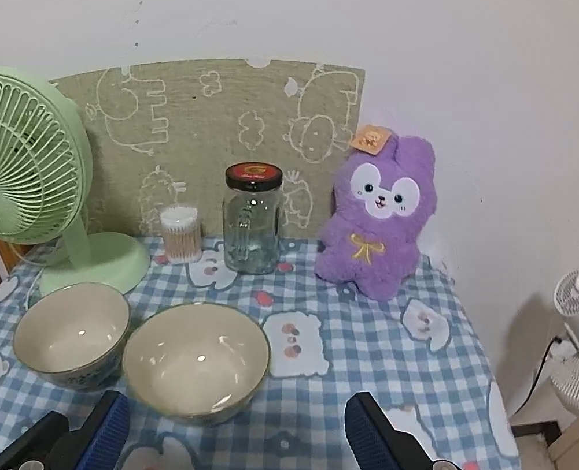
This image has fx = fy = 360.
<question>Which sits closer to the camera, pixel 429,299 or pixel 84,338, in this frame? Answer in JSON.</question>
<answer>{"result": "pixel 84,338"}</answer>
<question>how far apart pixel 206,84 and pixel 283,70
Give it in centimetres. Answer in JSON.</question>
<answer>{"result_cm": 10.4}</answer>
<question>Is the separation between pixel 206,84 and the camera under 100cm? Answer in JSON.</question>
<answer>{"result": true}</answer>
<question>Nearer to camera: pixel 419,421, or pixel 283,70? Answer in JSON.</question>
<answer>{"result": "pixel 419,421"}</answer>
